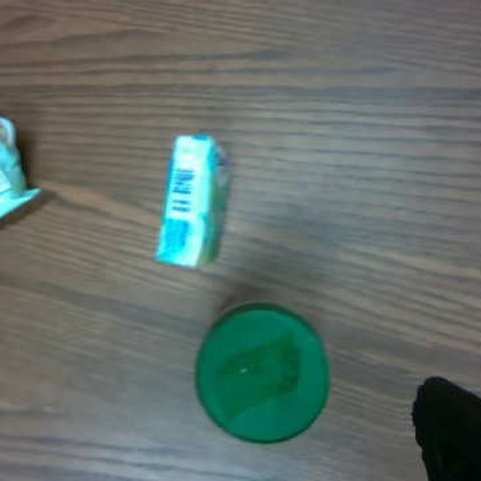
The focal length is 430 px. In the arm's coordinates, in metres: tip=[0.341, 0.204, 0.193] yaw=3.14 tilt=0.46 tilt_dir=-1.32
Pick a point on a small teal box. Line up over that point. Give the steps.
Small teal box: pixel (199, 179)
Spot straight below the gripper: (239, 313)
Offset right in the image ≈ -0.025 m
Offset up in the image ≈ 0.070 m
Image right, in the arm's axes = (cos(yaw), sin(yaw)) = (cos(3.14), sin(3.14)) = (-1.000, 0.002)
Image up, in the arm's axes = (-sin(yaw), cos(yaw)) = (-0.002, -1.000)
Move = offset right · image right + offset up · image up = -0.025 · (-1.000, 0.002) + 0.070 · (-0.002, -1.000) = (0.025, -0.070) m
Goal = tip + move = (0.341, 0.204) + (0.025, -0.070) = (0.366, 0.134) m
Length of the move = √(0.025² + (-0.070)²) = 0.074 m
Already lined up (within 0.02 m)? 0.074 ≥ 0.02, so no
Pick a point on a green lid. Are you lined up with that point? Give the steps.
Green lid: pixel (261, 369)
Spot straight below the gripper: (239, 313)
Offset right in the image ≈ 0.010 m
Offset up in the image ≈ -0.027 m
Image right, in the arm's axes = (cos(yaw), sin(yaw)) = (cos(3.14), sin(3.14)) = (-1.000, 0.002)
Image up, in the arm's axes = (-sin(yaw), cos(yaw)) = (-0.002, -1.000)
Move = offset right · image right + offset up · image up = 0.010 · (-1.000, 0.002) + (-0.027) · (-0.002, -1.000) = (-0.010, 0.027) m
Goal = tip + move = (0.341, 0.204) + (-0.010, 0.027) = (0.331, 0.231) m
Length of the move = √((-0.010)² + 0.027²) = 0.029 m
Lined up (within 0.02 m)? 0.029 ≥ 0.02, so no
